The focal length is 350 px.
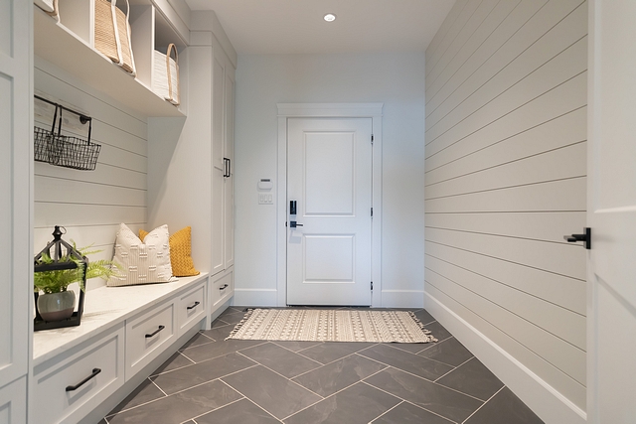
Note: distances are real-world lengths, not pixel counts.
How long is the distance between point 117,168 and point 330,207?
6.53 feet

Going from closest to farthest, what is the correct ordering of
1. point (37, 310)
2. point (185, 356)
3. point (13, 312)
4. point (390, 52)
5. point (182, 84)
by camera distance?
point (13, 312) < point (37, 310) < point (185, 356) < point (182, 84) < point (390, 52)

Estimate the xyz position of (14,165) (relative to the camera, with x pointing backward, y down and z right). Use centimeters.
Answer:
(-109, -15, -95)

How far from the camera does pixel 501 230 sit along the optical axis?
2055 millimetres

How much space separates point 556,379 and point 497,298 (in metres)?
0.59

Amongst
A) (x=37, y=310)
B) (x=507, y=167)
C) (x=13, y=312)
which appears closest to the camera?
(x=13, y=312)

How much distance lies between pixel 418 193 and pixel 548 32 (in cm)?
215

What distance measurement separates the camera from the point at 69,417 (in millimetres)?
1363

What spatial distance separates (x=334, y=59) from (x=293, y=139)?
95cm

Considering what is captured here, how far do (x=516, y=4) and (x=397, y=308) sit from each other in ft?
9.11

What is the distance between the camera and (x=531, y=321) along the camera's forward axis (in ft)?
5.79

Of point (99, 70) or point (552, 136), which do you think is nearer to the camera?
point (552, 136)

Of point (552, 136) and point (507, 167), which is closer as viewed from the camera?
point (552, 136)

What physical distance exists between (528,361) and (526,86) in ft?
4.68

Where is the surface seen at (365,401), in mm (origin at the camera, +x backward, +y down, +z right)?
(-1808, 986, 245)

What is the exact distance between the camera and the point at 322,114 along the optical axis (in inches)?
145

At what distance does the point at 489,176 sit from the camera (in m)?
2.21

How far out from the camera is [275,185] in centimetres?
371

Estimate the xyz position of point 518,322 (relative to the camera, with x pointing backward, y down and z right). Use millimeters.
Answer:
(-1886, 598, 1085)

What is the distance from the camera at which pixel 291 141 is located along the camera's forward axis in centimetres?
370

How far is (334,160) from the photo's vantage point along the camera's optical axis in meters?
3.70

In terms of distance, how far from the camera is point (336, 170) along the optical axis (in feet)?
12.1

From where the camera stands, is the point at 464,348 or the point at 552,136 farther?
the point at 464,348
